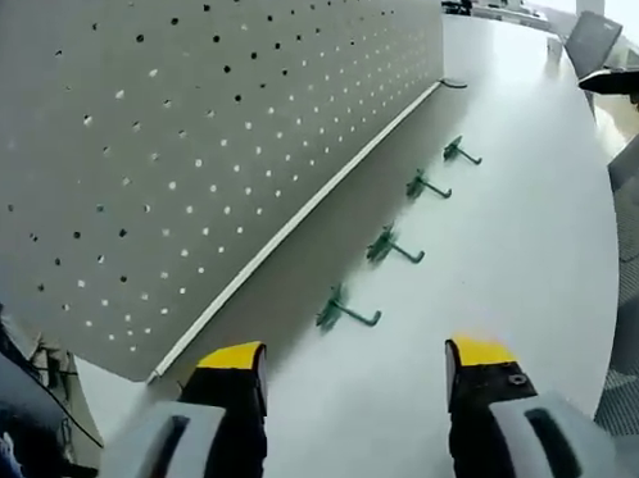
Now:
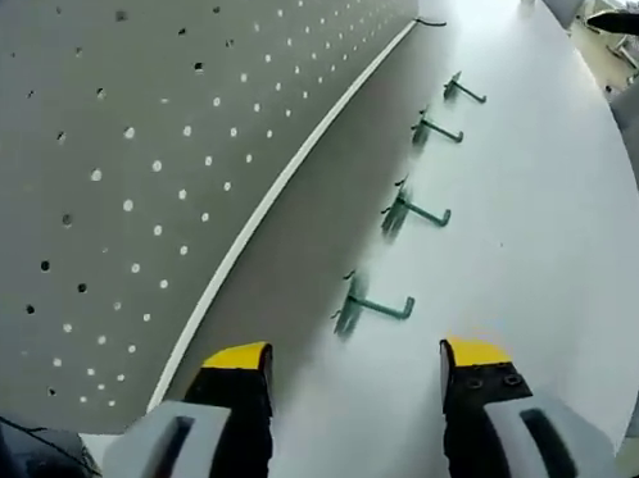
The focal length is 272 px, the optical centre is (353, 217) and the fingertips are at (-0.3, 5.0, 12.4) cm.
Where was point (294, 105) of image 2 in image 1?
[301, 172]
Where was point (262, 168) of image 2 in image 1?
[267, 221]
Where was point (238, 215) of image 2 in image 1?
[243, 254]
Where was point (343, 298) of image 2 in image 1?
[326, 301]
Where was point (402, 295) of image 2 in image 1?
[373, 308]
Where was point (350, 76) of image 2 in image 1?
[357, 145]
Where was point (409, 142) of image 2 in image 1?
[404, 196]
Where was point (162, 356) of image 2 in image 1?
[166, 345]
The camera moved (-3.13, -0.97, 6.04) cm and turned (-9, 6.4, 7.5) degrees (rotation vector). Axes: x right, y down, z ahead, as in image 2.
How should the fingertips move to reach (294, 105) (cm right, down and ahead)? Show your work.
Same point in image 1: (301, 172)
Lens distortion: too large to triangulate
Depth by eye: about 20.5 cm
Right of the camera: about -4.8 cm
Down from the camera: about -9.1 cm
From the fingertips = (right, down, depth) - fingertips = (-4.8, -9.1, 20.5) - (-0.3, 5.0, 12.4) = (-4.5, -14.1, 8.1) cm
Between the fingers? no
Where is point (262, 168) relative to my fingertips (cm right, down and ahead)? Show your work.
Same point in image 1: (267, 221)
Lens distortion: too large to triangulate
Depth by eye: about 19.6 cm
Right of the camera: about -6.9 cm
Down from the camera: about -3.7 cm
From the fingertips = (right, down, depth) - fingertips = (-6.9, -3.7, 19.6) - (-0.3, 5.0, 12.4) = (-6.6, -8.7, 7.2) cm
Between the fingers? no
